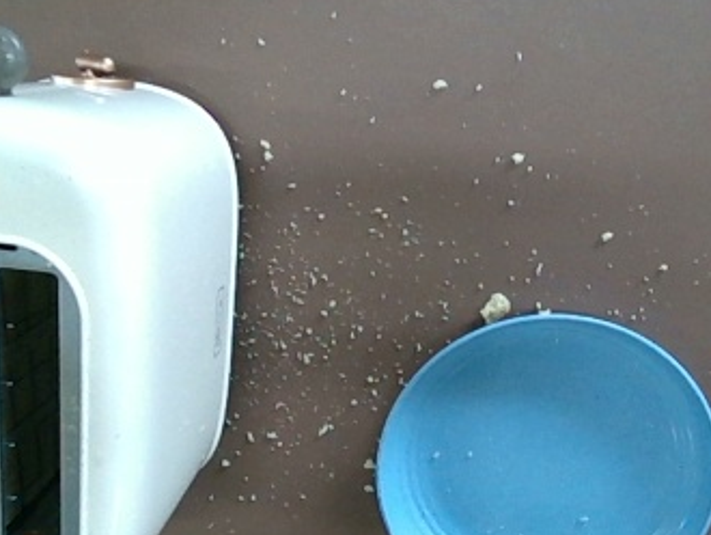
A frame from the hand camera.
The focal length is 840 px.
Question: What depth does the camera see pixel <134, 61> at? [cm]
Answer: The range from the camera to pixel <134, 61> is 45.6 cm.

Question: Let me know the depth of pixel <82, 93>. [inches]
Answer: Measured from the camera, pixel <82, 93> is 14.9 in away.

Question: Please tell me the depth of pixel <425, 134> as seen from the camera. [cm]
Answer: Looking through the camera, pixel <425, 134> is about 45.1 cm away.

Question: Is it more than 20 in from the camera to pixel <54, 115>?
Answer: No

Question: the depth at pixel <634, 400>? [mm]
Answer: Pixel <634, 400> lies at roughly 466 mm from the camera.

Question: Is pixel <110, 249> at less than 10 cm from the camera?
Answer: No

